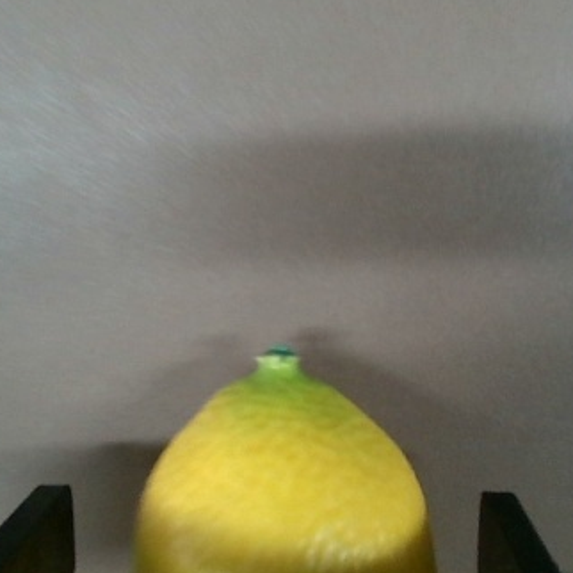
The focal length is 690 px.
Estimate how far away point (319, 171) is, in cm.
15.9
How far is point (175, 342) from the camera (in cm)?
16.4
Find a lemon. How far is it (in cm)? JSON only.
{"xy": [285, 548], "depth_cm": 12.1}
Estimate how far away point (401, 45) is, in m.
0.156
